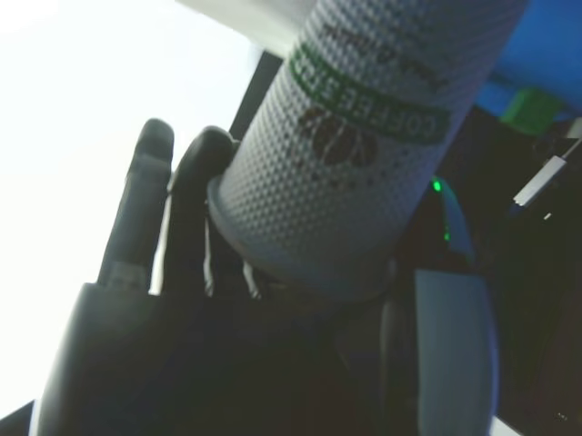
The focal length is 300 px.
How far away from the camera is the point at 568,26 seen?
5.13 inches

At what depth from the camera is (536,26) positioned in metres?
0.141

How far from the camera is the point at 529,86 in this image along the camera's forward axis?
0.209 meters

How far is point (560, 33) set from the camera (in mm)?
137

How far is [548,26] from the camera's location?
137 mm
